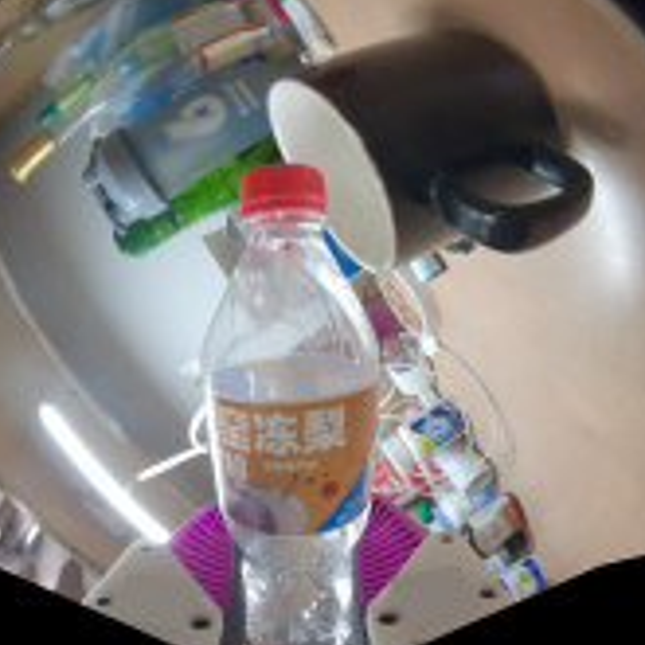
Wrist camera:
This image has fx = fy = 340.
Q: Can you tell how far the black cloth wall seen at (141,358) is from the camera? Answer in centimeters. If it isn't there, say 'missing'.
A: missing
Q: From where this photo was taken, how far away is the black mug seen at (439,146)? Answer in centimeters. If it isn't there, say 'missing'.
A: 8.1 cm
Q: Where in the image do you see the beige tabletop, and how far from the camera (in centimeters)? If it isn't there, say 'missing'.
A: (17,310), 38.4 cm
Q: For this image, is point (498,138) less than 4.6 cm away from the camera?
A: No
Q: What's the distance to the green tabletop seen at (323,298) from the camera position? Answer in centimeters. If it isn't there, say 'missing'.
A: missing
